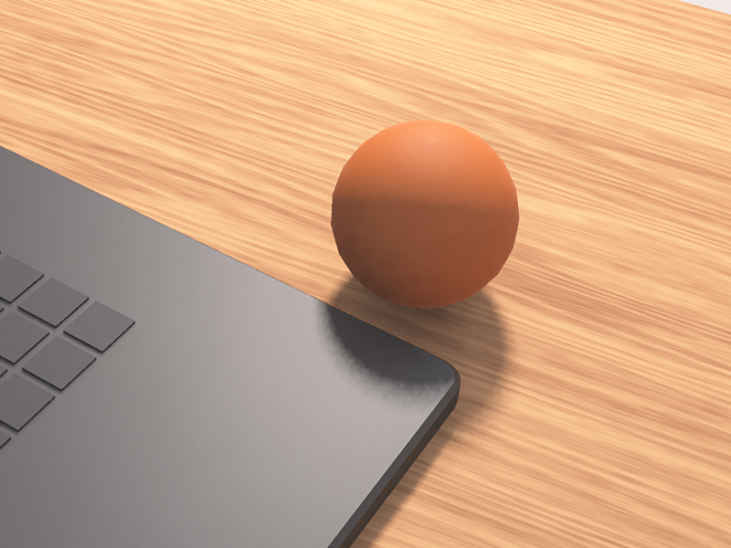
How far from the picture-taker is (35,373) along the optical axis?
1.293ft

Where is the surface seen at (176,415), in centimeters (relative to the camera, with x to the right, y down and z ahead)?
(-5.7, 4.2, 38.7)

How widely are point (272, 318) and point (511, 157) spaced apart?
137 mm

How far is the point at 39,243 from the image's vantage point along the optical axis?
0.437m

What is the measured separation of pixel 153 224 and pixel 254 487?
0.388 feet

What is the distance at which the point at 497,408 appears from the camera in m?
0.412

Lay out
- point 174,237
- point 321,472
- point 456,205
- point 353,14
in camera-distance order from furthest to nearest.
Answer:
point 353,14 → point 174,237 → point 456,205 → point 321,472

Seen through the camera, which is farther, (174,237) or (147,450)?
(174,237)

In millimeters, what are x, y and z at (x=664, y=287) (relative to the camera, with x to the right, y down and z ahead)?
(106, 5, 457)

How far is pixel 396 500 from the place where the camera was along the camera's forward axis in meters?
0.384

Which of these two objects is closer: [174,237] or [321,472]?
[321,472]

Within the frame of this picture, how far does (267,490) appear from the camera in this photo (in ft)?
1.210

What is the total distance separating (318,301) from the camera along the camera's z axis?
42.5 centimetres

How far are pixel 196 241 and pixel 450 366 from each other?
0.329 feet

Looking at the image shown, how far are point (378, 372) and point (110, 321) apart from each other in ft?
0.287

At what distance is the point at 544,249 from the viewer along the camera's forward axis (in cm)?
46.7

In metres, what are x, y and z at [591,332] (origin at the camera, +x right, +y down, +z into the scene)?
(0.077, 0.020, 0.438)

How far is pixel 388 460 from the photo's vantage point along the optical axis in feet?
1.243

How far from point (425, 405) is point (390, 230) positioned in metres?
0.055

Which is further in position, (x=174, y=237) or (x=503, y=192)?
(x=174, y=237)

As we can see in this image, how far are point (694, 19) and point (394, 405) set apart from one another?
28.3 centimetres

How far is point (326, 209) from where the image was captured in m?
0.476

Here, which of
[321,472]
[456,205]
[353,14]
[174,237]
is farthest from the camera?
[353,14]
